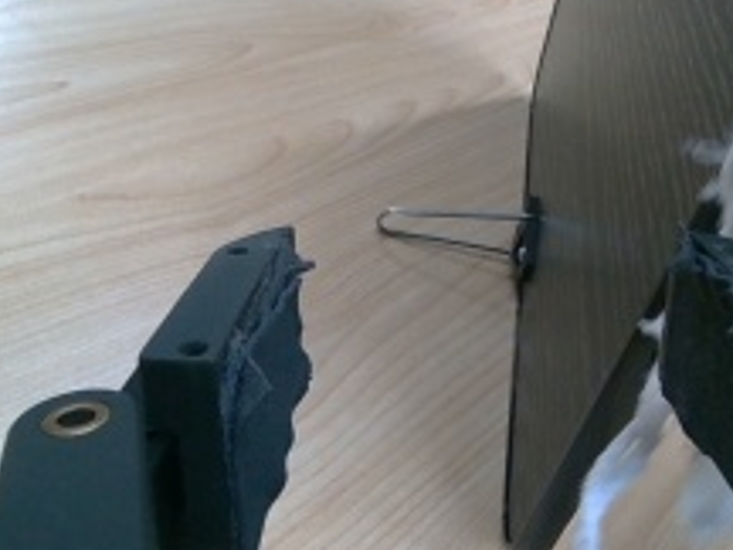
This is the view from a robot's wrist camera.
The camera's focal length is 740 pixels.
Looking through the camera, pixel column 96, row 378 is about 24.9 centimetres away.
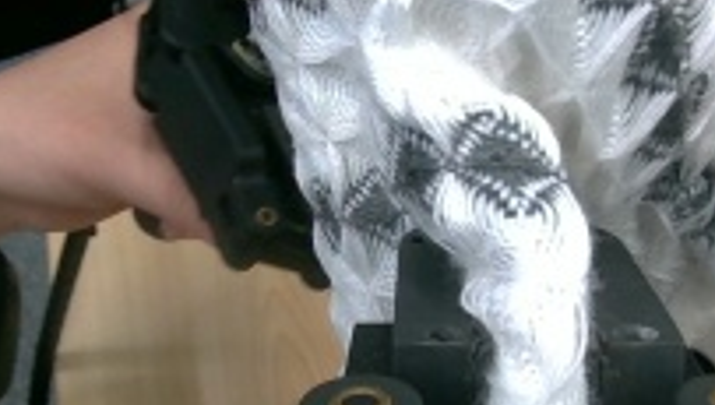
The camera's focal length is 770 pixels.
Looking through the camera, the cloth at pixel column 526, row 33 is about 8.3 centimetres away.
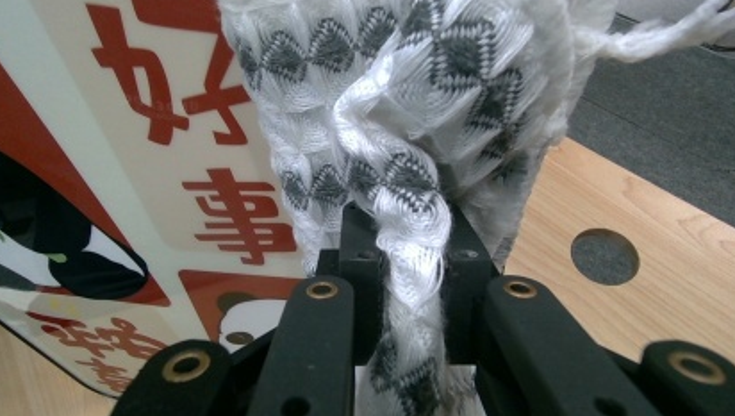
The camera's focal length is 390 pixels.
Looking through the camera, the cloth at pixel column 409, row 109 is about 7.2 centimetres away.
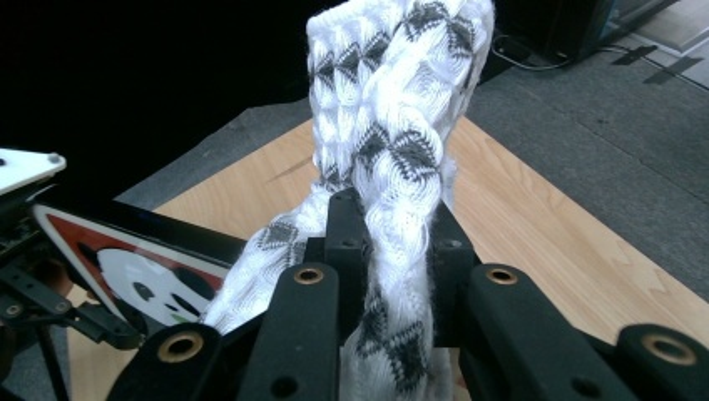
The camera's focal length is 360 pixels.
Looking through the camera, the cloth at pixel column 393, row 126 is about 8.8 centimetres away.
